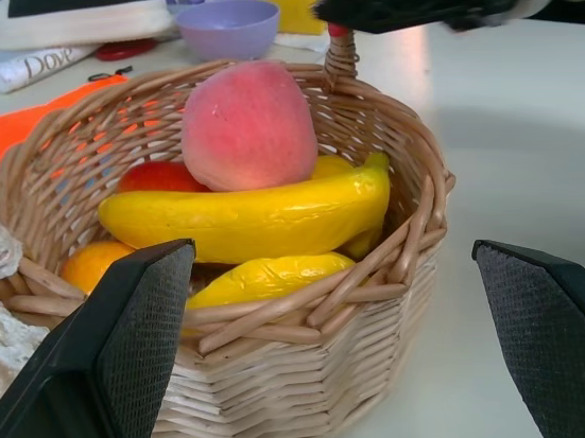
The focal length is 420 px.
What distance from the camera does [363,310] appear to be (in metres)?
0.13

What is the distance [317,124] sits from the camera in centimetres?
25.8

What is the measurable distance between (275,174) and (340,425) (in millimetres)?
116

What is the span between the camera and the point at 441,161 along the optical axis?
0.17 meters

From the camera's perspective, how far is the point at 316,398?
0.15 metres

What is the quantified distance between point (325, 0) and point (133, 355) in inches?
6.63

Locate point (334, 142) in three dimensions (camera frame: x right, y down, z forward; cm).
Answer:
(2.6, -4.7, 25.7)

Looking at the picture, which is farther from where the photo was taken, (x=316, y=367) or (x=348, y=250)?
(x=348, y=250)

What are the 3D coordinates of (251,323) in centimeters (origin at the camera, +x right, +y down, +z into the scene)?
(-1.1, 2.9, 11.4)

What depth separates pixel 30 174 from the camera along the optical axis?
0.642 ft

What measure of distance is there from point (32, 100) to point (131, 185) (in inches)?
14.70

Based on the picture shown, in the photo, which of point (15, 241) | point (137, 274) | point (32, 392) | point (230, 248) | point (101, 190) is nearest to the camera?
point (32, 392)

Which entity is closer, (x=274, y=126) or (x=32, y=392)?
(x=32, y=392)

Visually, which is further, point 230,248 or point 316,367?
point 230,248

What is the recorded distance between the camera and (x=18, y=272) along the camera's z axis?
0.13 metres

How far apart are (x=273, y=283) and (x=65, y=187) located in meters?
0.13

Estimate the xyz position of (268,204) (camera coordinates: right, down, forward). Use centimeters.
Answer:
(-1.1, -0.6, 18.4)

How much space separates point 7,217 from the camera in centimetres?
16.9

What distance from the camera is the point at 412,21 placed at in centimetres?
17.9

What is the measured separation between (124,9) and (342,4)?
458 millimetres

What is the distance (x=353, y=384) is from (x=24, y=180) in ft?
0.56

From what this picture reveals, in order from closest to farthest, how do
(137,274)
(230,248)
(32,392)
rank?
(32,392)
(137,274)
(230,248)

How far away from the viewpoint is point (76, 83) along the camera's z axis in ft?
1.76
